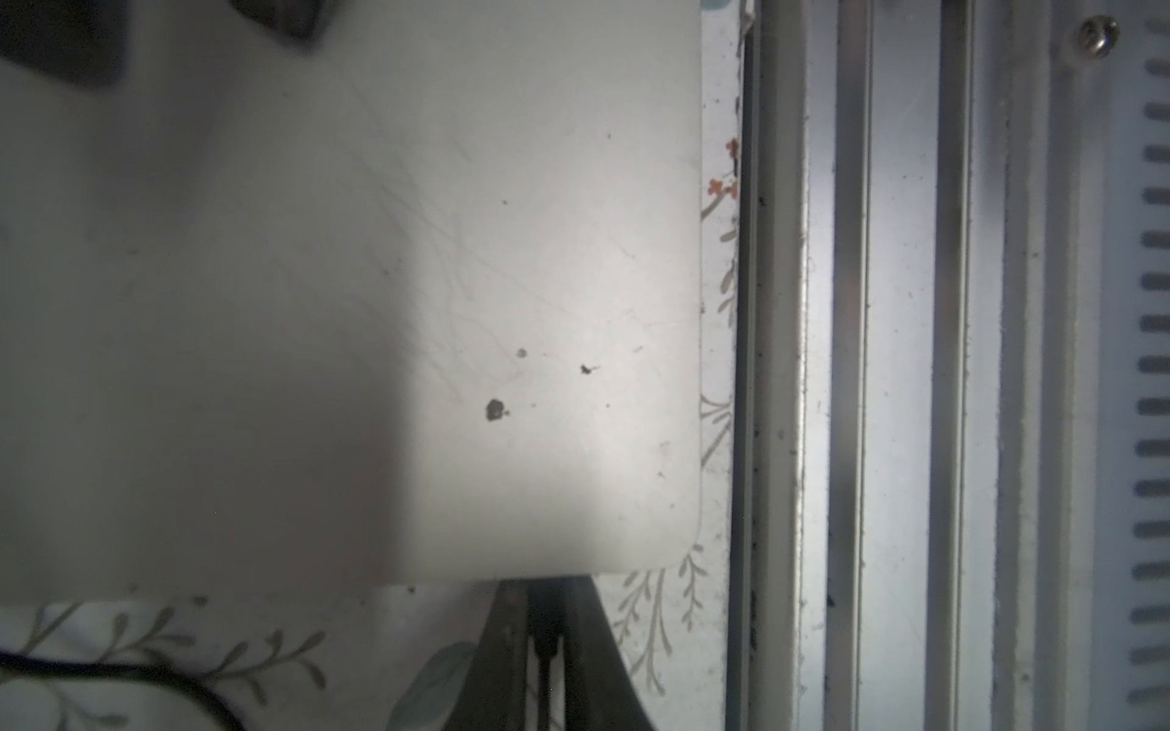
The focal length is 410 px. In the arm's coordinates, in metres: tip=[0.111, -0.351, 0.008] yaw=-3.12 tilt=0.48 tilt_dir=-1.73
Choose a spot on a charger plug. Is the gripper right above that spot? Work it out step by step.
Charger plug: at (545, 624)
Spot straight below the gripper: (558, 593)
Gap right in the picture: about -0.003 m
Gap up in the picture: about -0.002 m
Picture right, in the arm's axes = (cos(yaw), sin(yaw)) = (cos(-3.12), sin(-3.12)) = (-1.000, -0.022)
Picture up, in the arm's axes = (-sin(yaw), cos(yaw)) = (0.022, -1.000)
Move = gap right * picture right + gap up * picture up = -0.003 * (-1.000, -0.022) + (-0.002) * (0.022, -1.000) = (0.003, 0.002) m
Target = tip + move = (0.111, -0.351) + (0.003, 0.002) = (0.114, -0.349) m
Length of the move = sqrt(0.003^2 + 0.002^2) = 0.004 m
Lined up (within 0.02 m)? 0.004 < 0.02, so yes
